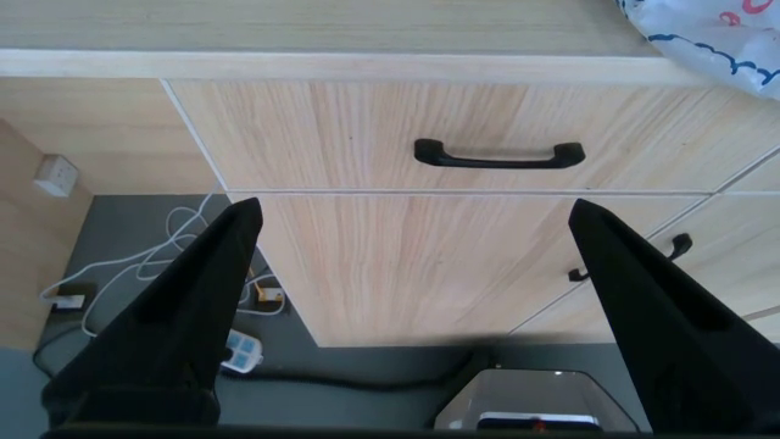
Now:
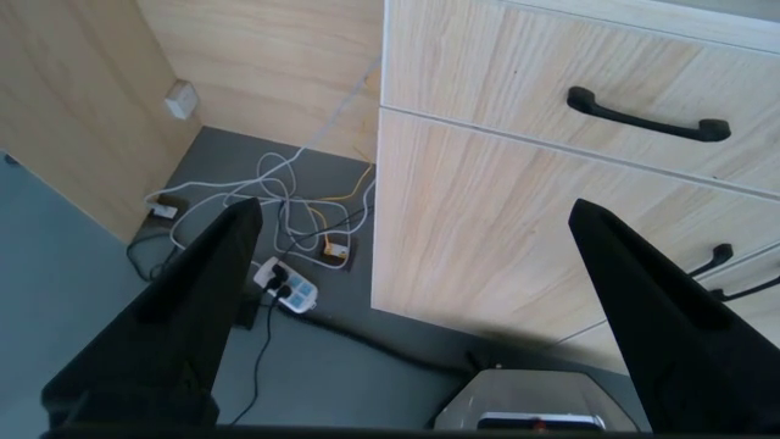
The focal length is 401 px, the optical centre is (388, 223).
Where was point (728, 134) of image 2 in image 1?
[582, 156]
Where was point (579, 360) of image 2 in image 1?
[533, 343]
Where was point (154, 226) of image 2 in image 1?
[61, 321]
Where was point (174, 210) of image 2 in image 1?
[82, 297]
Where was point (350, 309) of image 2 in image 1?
[298, 353]
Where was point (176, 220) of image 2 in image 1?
[85, 308]
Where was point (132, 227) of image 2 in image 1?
[33, 331]
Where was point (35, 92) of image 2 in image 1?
out of view
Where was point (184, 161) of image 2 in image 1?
[81, 240]
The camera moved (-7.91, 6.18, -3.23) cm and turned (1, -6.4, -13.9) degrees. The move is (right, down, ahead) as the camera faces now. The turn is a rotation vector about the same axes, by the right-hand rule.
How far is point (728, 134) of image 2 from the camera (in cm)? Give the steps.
Match in image 1: (582, 156)
Lens distortion: small
Corrected for the turn = (582, 156) rotated by (-1, 6.4, 13.9) degrees = (650, 216)
Parallax in y = 216 - 134 = 82 px
Pixels from centre = 216 - 223 = -7 px
Depth = (focal length * move down - pixels from centre * move ahead) / parallax = (401 * 6.18 - (-7) * (-3.23)) / 82 = (2478.18 - 22.61) / 82 = 2455.57 / 82 = 29.9 cm
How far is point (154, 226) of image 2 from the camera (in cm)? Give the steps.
Match in image 1: (61, 321)
Lens distortion: small
Corrected for the turn = (61, 321) rotated by (-1, 6.4, 13.9) degrees = (115, 250)
Parallax in x = 115 - 154 = -39 px
Pixels from centre = 115 - 388 = -273 px
Depth = (focal length * move right - pixels from centre * move ahead) / parallax = (401 * (-7.91) - (-273) * (-3.23)) / (-39) = (-3171.91 - 881.79) / (-39) = -4053.7 / (-39) = 103.9 cm
